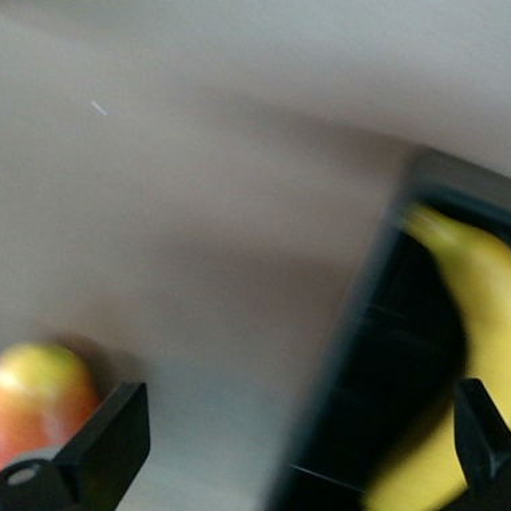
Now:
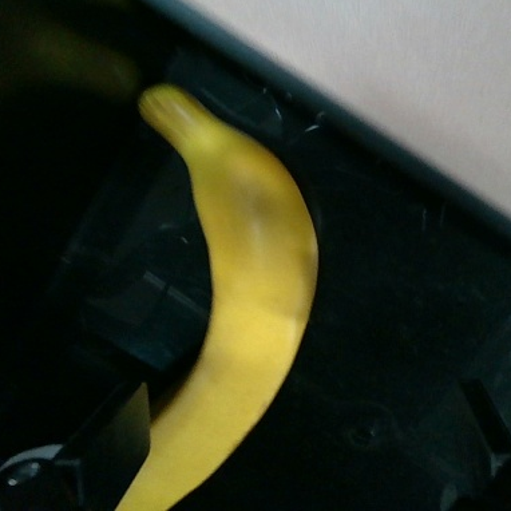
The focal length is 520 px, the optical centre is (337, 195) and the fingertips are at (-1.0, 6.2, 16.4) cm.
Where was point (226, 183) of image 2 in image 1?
[468, 265]
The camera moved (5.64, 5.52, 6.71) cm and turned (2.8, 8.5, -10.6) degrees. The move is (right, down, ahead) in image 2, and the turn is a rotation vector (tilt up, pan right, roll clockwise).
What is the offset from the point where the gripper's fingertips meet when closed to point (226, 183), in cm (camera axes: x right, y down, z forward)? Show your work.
Same point in image 1: (468, 265)
Lens distortion: small
Corrected for the turn = (468, 265) rotated by (-2.8, -8.5, 10.6) degrees = (372, 305)
Disparity in x = 372 − 226 = 146 px
Pixels from centre = 372 − 337 = 35 px
Depth = (focal length × move right − pixels from centre × move ahead) / disparity = (520 × 5.64 − 35 × 6.71) / 146 = (2932.8 − 234.85) / 146 = 2697.95 / 146 = 18.5 cm
Right of the camera = (x − centre x) × depth / focal length = (226 − 337) × 18.5 / 520 = -3.9 cm
Down from the camera = (y − centre y) × depth / focal length = (183 − 195) × 18.5 / 520 = -0.4 cm
From the fingertips = (right, down, depth) − fingertips = (-3.9, -0.4, 18.5) − (-1.0, 6.2, 16.4) = (-2.9, -6.6, 2.1) cm
Between the fingers? no
